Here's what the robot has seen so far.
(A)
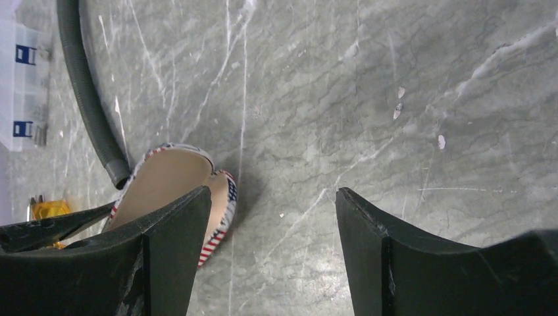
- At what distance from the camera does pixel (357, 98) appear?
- 19.6 cm
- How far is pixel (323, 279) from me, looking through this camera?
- 21.8 cm
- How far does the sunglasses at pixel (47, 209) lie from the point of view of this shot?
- 45.1 cm
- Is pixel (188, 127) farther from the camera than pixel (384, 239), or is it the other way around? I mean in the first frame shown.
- pixel (188, 127)
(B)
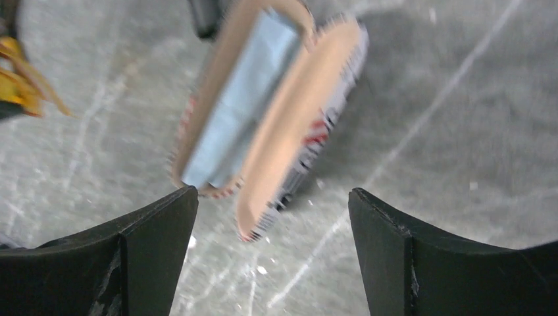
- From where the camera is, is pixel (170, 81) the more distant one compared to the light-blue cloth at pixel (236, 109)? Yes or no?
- yes
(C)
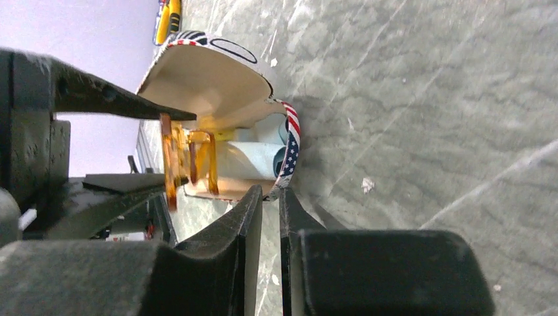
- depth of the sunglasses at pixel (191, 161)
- 19.1 cm
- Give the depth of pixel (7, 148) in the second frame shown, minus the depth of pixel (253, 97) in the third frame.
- 22.9 cm
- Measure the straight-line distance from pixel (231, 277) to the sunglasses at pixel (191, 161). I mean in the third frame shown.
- 14.1 cm
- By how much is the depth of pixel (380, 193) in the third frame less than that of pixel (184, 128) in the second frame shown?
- 8.2 cm
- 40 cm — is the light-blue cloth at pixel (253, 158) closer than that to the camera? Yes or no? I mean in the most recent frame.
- yes
